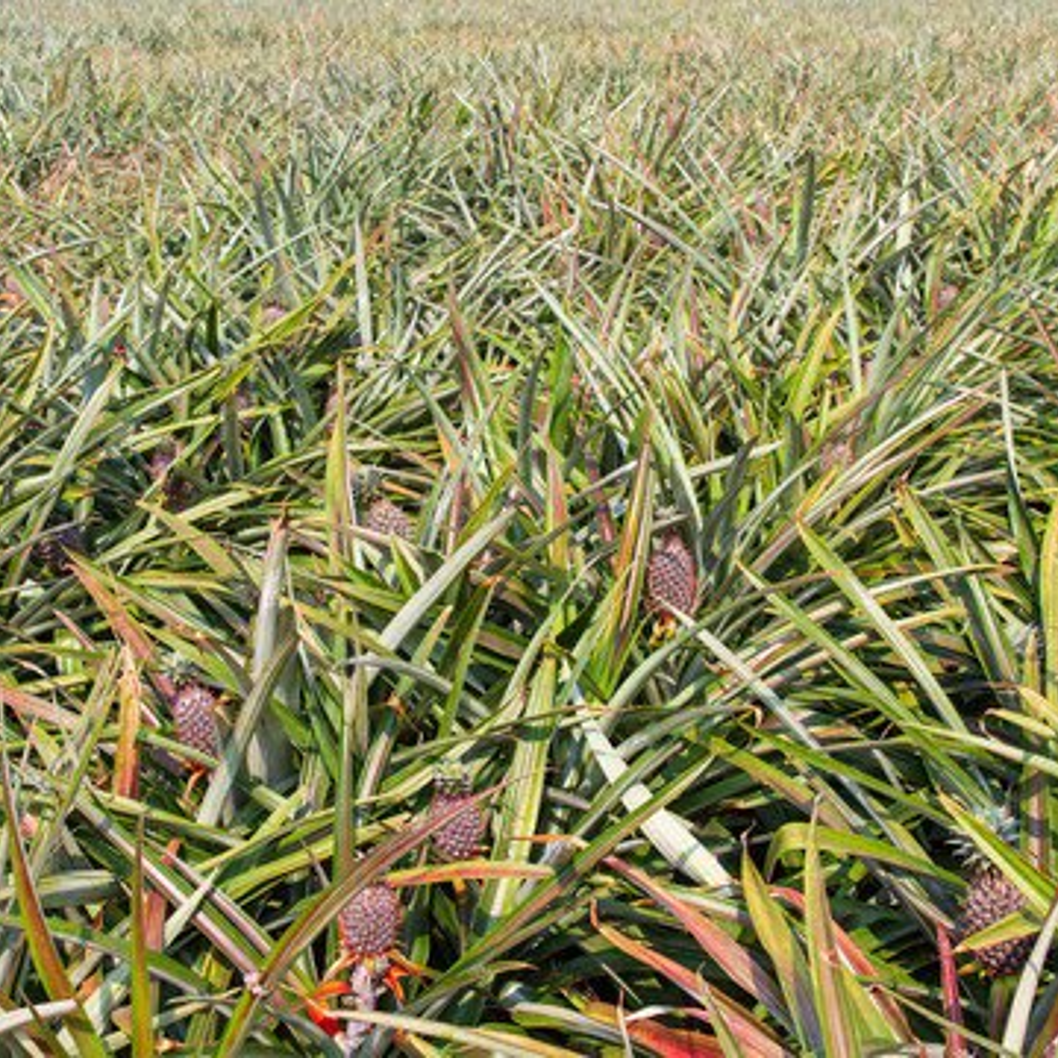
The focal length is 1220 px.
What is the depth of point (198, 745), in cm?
164.0
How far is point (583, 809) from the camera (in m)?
1.62
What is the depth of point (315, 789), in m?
1.59
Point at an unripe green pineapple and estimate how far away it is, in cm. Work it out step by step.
Position in the image: (991, 897)
Endpoints: (985, 809), (1000, 974)
Size in pixels = √((1000 - 985)² + (974 - 809)²) = 166 px
True size ≈ 19.0 cm
Depth = focal length × true size / size in pixels = 1220 × 19.0 / 166 = 139.6 cm
